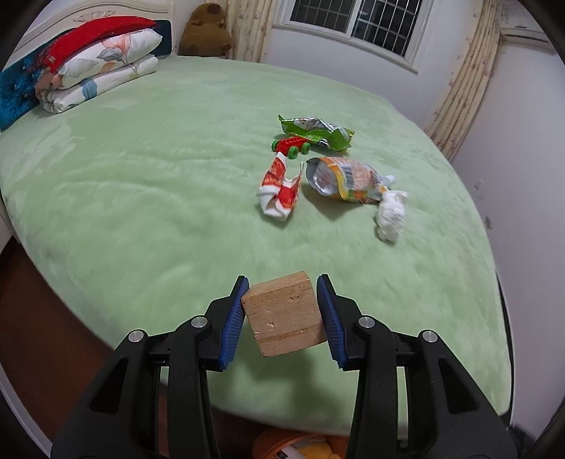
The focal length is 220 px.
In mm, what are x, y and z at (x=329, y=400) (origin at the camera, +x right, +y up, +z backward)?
(33, -128, -122)

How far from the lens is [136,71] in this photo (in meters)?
0.704

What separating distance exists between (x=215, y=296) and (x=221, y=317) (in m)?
0.082

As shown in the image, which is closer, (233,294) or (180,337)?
(180,337)

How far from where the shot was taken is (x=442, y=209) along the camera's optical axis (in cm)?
32.9

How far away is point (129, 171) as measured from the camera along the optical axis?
232 mm

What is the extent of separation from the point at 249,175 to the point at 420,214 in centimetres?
26.5

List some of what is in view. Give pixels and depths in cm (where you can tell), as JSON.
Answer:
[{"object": "white tissue wad", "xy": [390, 213], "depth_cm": 22.8}, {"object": "wooden block", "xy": [284, 314], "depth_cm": 9.9}, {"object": "green wrapper", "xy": [314, 128], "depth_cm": 35.3}, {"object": "brown plush toy", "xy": [204, 30]}, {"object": "green bed", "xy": [141, 176], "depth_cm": 23.0}, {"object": "orange snack bag", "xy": [344, 180], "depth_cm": 22.8}]

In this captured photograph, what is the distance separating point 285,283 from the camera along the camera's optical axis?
107 mm

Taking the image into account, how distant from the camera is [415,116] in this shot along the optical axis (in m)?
1.737

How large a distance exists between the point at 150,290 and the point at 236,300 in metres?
0.103

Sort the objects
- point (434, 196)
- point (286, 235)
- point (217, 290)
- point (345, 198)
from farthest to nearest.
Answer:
point (434, 196) > point (345, 198) > point (286, 235) > point (217, 290)

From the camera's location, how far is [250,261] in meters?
0.184

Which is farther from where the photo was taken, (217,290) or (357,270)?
(357,270)

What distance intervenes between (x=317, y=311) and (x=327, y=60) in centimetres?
235.0

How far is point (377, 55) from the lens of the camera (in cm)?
146.3

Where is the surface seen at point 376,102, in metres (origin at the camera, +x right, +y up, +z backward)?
(0.510, 0.700, -0.978)

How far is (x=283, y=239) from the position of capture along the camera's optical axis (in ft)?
0.684
